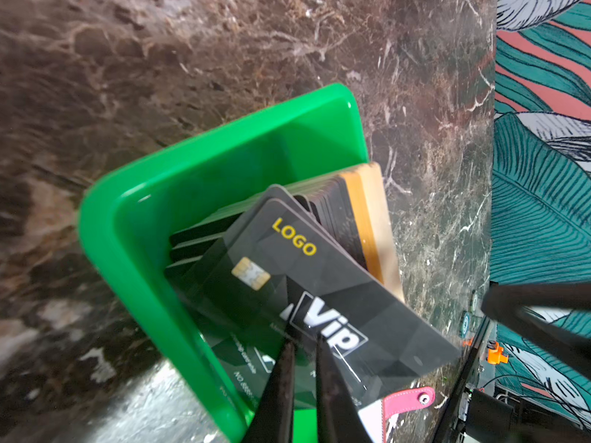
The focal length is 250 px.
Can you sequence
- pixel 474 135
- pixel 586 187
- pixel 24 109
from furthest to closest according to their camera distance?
pixel 586 187, pixel 474 135, pixel 24 109

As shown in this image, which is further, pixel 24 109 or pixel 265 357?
pixel 265 357

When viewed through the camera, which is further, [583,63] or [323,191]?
[583,63]

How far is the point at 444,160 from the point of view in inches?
11.18

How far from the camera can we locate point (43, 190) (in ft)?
0.237

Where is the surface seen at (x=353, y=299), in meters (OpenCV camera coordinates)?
(0.019, 0.024, 0.083)

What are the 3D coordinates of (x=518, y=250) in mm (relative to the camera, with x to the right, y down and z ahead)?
(488, 58, 532)

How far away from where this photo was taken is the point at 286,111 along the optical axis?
0.253 feet

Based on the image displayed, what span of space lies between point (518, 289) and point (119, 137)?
0.577 ft

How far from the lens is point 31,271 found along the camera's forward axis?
0.072 meters

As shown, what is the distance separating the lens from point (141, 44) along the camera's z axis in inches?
3.30

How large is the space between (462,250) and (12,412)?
1.430ft

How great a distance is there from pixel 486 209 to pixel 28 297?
56.8 cm

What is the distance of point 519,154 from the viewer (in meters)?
0.485

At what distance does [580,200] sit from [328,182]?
24.55 inches

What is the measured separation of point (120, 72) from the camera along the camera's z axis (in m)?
0.081

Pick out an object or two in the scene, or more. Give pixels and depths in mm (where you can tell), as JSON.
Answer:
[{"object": "green tray", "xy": [127, 230]}, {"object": "credit cards", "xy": [342, 214], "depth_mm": 91}]

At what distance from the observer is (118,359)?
0.088 metres
